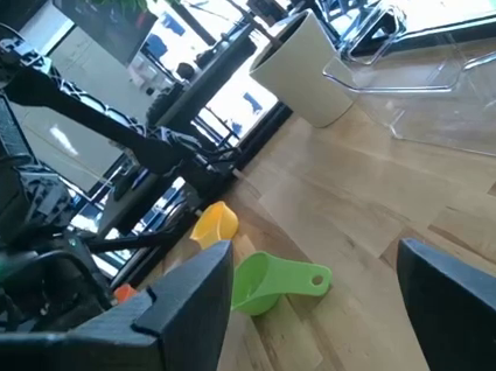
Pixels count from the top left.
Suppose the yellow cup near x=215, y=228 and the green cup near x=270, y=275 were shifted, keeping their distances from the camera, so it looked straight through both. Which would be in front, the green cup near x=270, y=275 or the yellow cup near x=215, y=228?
The green cup.

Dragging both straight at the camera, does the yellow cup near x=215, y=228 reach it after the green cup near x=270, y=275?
Yes.

